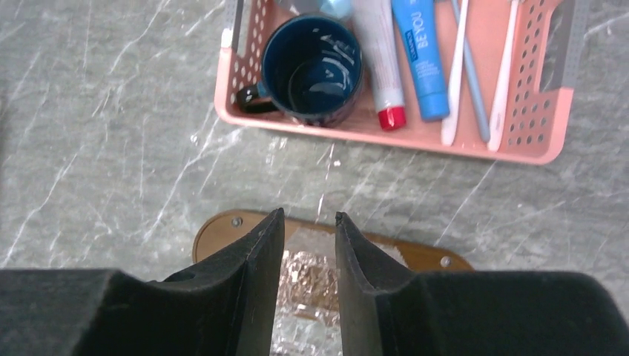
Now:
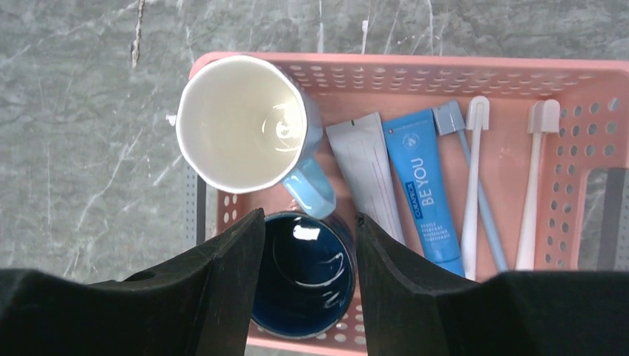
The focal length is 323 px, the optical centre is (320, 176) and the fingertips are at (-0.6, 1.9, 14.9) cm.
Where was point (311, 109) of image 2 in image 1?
out of view
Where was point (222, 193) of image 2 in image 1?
[254, 12]
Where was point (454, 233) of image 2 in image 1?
[442, 71]
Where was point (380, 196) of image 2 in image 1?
[383, 40]
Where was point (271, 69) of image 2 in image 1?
out of view
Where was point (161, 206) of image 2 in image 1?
[190, 54]
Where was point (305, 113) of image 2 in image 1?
out of view
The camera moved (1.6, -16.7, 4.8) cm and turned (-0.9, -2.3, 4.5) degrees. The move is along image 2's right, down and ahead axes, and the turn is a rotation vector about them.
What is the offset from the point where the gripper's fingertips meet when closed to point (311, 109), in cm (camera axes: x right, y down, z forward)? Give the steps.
In image 1: out of view, so can't triangulate
Estimated depth ≈ 22.2 cm
Right of the camera = (x - centre x) × depth / focal length = (311 - 320) × 22.2 / 323 = -0.6 cm
Down from the camera = (y - centre y) × depth / focal length = (109 - 176) × 22.2 / 323 = -4.6 cm
From the fingertips = (right, down, depth) - fingertips = (-0.6, -4.6, 22.2) - (-0.6, 1.9, 14.9) = (0.0, -6.5, 7.3) cm
Between the fingers? no
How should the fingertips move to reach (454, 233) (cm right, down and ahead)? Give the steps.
In image 1: (442, 71)
Lens distortion: small
With the camera's turn undone = (442, 71) rotated by (0.9, 2.3, -4.5) degrees = (449, 54)
Disparity in y = 54 - 233 = -179 px
Pixels from centre = 54 - 176 = -122 px
Depth = (focal length × move down - pixels from centre × move ahead) / disparity = (323 × (-16.7) - (-122) × 4.8) / (-179) = (-5394.1 - (-585.6)) / (-179) = -4808.5 / (-179) = 26.9 cm
Right of the camera = (x - centre x) × depth / focal length = (454 - 320) × 26.9 / 323 = 11.2 cm
Down from the camera = (y - centre y) × depth / focal length = (233 - 176) × 26.9 / 323 = 4.7 cm
From the fingertips = (right, down, depth) - fingertips = (11.2, 4.7, 26.9) - (-0.6, 1.9, 14.9) = (11.8, 2.8, 12.0) cm
Between the fingers? no
